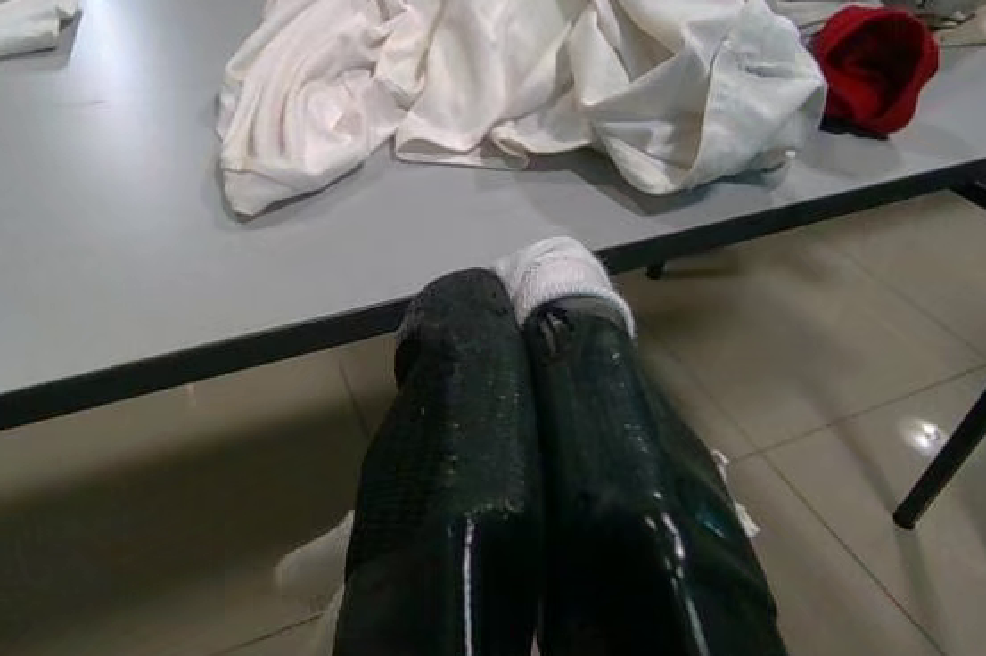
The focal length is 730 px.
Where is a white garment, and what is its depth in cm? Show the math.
Location: (542, 13)
Opposite edges: (257, 31), (767, 5)
Span in the image = sqrt((767 - 257)**2 + (31 - 5)**2) = 511 px
True span ~ 28.4 cm
Depth = focal length * true span / span in the image = 730 * 28.4 / 511 = 40.6 cm
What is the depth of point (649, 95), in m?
0.34
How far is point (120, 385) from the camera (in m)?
0.26
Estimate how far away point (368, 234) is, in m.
0.32
